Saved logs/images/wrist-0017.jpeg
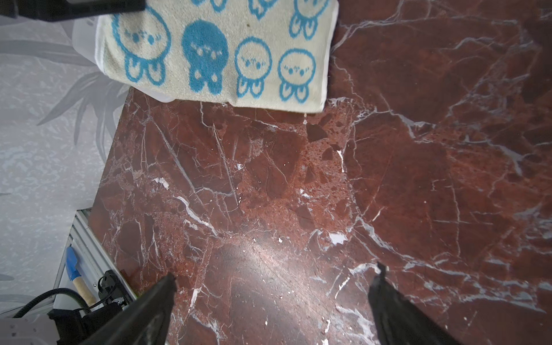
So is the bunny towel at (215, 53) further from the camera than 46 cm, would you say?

No.

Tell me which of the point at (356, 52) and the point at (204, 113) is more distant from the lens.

The point at (204, 113).

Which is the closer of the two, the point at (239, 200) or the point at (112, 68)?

The point at (112, 68).

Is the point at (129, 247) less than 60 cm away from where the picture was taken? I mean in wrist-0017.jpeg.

Yes.

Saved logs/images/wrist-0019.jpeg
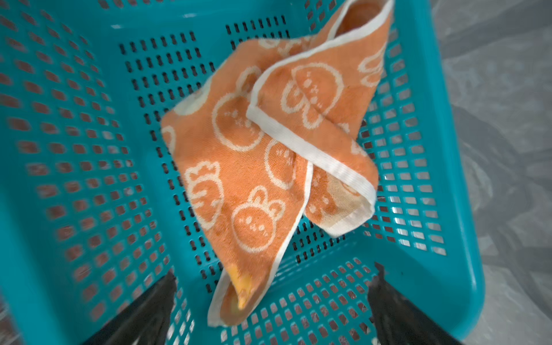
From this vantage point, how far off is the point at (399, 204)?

18.1 cm.

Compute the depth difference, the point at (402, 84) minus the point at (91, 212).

3.4 cm.

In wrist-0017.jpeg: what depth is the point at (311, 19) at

24.5 cm.

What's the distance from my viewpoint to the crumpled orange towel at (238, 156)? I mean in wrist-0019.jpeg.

18.0 cm.

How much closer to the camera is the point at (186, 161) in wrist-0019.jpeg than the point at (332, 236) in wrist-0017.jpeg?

7.7 cm.

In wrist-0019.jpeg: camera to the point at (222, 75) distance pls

16.1 cm.

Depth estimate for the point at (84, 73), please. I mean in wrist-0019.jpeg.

14.2 cm.

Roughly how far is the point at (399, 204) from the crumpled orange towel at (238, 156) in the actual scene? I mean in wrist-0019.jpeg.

15.5 cm.

